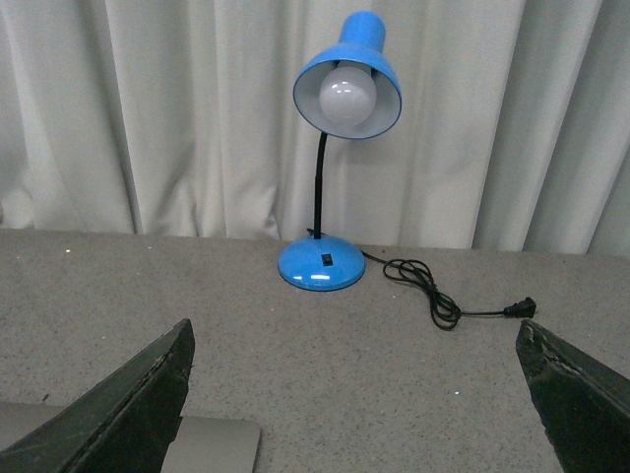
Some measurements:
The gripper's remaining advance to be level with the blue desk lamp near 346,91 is 33.4 centimeters.
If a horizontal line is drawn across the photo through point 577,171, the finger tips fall below it.
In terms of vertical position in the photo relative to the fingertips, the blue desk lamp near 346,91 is further up.
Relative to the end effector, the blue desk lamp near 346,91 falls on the right.
